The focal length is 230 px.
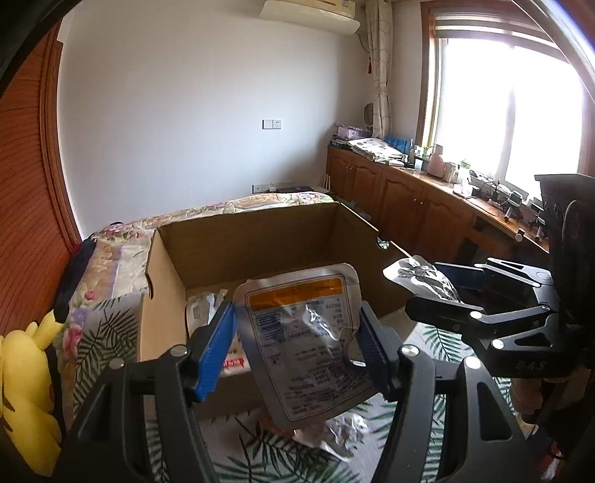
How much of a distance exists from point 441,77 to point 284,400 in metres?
2.220

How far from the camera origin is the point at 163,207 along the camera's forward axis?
175.7cm

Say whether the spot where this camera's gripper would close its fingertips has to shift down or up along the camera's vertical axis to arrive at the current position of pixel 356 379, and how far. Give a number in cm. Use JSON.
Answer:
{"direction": "down", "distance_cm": 3.2}

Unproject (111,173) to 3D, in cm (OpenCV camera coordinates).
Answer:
(-153.7, -61.1, 136.8)

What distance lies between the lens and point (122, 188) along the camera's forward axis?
1485mm

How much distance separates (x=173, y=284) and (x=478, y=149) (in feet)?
6.402

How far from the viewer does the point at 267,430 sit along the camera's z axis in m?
0.186

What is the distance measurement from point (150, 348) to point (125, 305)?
0.224 metres

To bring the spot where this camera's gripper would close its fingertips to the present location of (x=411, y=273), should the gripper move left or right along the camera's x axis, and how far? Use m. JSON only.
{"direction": "right", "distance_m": 0.084}

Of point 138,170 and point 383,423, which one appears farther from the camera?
point 138,170

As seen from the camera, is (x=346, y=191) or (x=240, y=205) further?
(x=346, y=191)

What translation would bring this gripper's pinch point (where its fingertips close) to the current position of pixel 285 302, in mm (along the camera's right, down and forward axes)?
(-5, -7, -21)

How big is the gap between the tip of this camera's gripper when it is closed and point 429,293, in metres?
0.090

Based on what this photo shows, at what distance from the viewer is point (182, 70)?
1.205 meters

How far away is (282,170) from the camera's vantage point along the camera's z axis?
2.065 meters

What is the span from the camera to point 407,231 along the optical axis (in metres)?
1.470

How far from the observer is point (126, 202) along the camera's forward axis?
5.115 feet

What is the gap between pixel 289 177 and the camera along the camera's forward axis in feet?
7.007

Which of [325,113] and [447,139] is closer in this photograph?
[447,139]

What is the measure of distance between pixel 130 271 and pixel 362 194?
1722 millimetres

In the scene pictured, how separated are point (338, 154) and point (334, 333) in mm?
2114

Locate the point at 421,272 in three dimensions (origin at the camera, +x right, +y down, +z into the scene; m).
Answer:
(0.093, 0.019, 0.150)

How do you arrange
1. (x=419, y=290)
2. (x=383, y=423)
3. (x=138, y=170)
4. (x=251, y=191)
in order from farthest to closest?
(x=251, y=191) > (x=138, y=170) > (x=383, y=423) > (x=419, y=290)

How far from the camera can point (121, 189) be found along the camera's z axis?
1.483 metres

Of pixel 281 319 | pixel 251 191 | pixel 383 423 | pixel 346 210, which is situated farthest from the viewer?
pixel 251 191

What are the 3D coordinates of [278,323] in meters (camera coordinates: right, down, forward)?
(-0.008, 0.037, 0.106)

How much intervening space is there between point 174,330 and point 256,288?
18.9 cm
